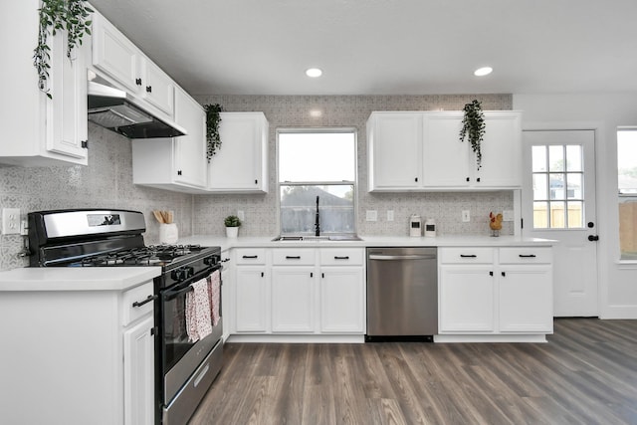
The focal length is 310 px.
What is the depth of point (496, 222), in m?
3.230
